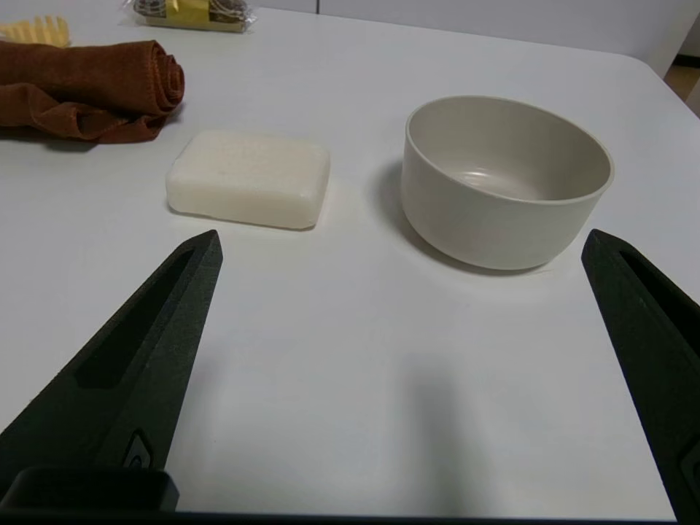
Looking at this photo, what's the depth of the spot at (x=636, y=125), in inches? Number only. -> 17.6
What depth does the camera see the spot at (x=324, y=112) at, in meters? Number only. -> 0.410
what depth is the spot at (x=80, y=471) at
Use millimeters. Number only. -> 63
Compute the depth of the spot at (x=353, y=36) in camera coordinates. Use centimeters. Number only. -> 55.9
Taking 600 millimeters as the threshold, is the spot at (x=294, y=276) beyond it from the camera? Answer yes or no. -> No.
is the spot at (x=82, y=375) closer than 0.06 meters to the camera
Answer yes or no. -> No.
